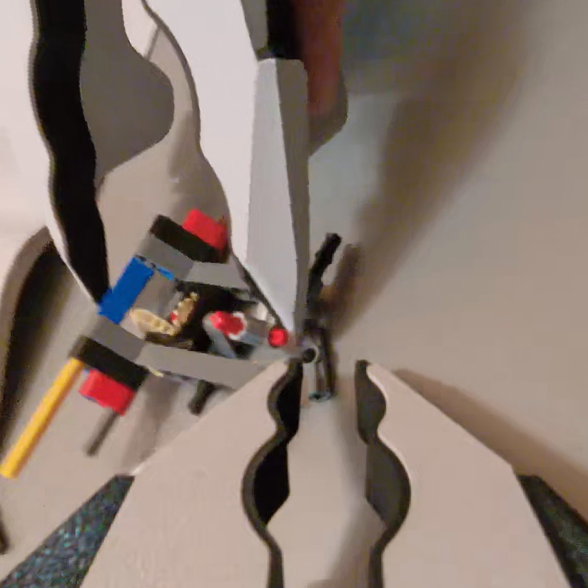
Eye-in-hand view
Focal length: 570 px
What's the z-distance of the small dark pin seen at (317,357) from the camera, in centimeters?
16.6 cm.
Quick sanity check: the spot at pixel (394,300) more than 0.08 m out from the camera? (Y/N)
Y.
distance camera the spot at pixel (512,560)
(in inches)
2.8 in.
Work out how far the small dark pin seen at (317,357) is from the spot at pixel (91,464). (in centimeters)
9.1 cm.
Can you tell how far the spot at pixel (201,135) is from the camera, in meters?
0.148 m.
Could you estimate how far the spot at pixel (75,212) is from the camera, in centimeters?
19.2 cm.
